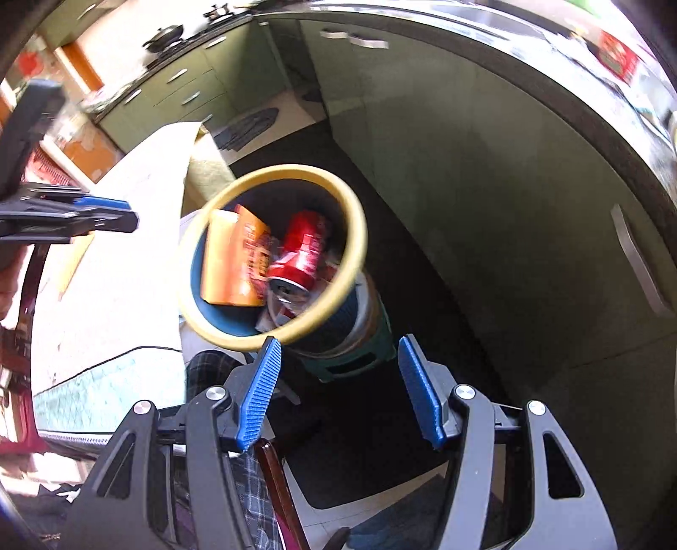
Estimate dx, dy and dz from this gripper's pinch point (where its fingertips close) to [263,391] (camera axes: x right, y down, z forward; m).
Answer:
(-0.028, 0.005, -0.041)

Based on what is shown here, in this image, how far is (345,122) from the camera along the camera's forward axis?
2.881ft

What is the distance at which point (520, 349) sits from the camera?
18.70 inches

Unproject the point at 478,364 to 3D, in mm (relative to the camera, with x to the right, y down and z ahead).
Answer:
(449, 267, 704)

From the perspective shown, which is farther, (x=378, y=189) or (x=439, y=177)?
(x=378, y=189)

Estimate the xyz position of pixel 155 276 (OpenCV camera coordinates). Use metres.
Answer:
(-0.204, -0.004, 0.243)

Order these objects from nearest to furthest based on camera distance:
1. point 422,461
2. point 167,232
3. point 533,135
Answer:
point 533,135, point 167,232, point 422,461

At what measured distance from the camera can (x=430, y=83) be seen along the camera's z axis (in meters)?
0.331

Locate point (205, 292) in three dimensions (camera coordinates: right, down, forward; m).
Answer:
(-0.156, 0.016, 0.283)

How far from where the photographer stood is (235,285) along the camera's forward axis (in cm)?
28.9

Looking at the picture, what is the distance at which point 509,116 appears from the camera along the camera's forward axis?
23.1 centimetres

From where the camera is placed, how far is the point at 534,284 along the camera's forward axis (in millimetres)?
351

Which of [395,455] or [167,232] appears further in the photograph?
[395,455]

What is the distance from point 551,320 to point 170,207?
2.078 feet

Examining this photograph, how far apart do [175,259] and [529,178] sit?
0.477 meters

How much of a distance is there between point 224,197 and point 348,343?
1.087ft

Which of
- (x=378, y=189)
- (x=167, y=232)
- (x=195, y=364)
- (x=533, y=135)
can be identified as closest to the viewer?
(x=533, y=135)

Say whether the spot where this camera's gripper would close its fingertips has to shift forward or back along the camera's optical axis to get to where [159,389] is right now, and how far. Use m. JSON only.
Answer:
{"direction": "forward", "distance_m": 0.058}

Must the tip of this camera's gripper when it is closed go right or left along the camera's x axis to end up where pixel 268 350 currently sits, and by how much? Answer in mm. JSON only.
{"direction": "left", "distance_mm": 29}

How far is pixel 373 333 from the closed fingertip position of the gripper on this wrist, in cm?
41.6

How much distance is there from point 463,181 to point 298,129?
130.4 centimetres

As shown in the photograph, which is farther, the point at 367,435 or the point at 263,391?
the point at 367,435

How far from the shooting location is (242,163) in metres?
1.389

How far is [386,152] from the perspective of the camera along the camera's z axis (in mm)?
699

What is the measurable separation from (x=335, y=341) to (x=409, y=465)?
0.584 metres

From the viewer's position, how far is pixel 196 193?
584mm

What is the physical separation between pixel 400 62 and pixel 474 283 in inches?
20.77
